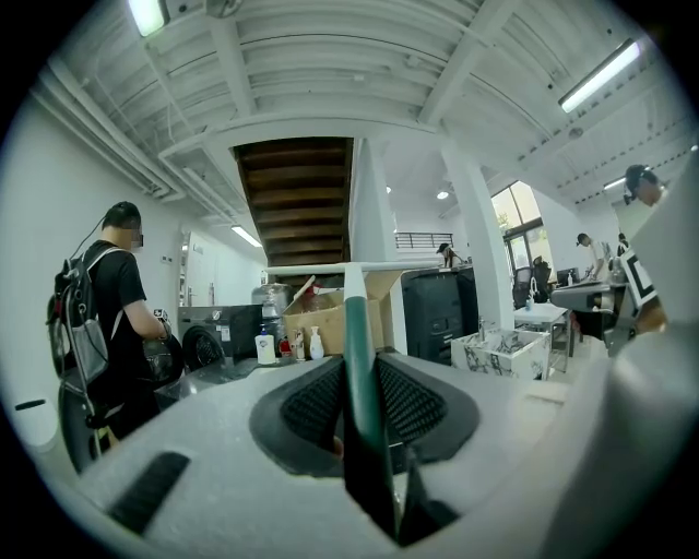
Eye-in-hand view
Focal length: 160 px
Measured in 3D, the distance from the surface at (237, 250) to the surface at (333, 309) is 3.77 m.
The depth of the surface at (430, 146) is 1.39 m.
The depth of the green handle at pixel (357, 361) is 0.10 m.
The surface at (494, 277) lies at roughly 1.09 m from the camera.
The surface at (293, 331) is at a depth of 0.81 m.
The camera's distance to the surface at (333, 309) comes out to 0.84 m.
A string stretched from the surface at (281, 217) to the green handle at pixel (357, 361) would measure 2.27 m.
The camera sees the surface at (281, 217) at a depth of 1.98 m.
